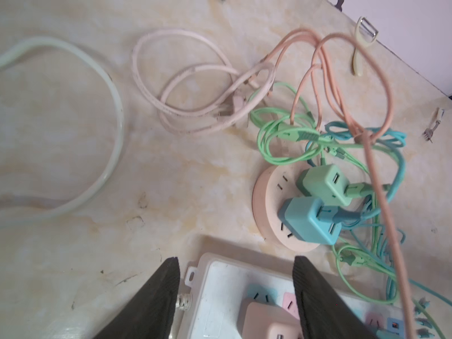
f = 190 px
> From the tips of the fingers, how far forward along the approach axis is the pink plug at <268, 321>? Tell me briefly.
Around 1.1 centimeters forward.
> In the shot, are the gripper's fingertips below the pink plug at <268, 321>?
No.
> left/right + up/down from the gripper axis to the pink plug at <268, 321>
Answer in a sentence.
Slide 2.5 centimeters to the right and 6.9 centimeters down.
